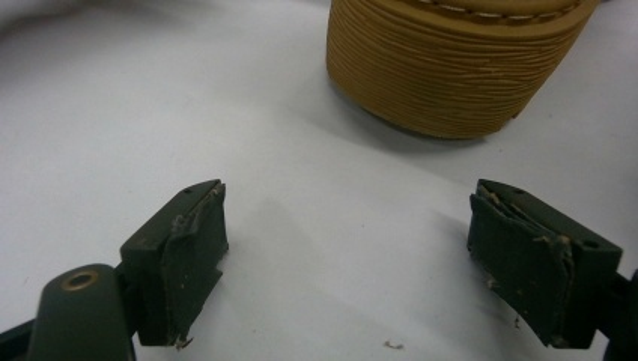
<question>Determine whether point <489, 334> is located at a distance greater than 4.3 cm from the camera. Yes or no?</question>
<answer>yes</answer>
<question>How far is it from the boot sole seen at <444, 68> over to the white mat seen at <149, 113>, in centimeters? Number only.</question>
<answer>11.5</answer>
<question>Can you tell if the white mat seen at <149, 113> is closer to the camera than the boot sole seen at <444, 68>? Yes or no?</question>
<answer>no</answer>
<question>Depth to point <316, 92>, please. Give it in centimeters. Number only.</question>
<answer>14.1</answer>
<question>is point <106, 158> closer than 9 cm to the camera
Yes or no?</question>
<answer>no</answer>
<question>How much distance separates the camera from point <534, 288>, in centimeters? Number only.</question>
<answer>6.6</answer>
